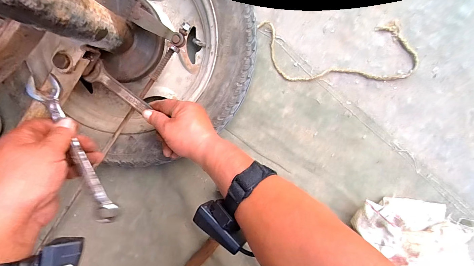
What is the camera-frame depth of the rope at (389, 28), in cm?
44.6
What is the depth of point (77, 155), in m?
0.284
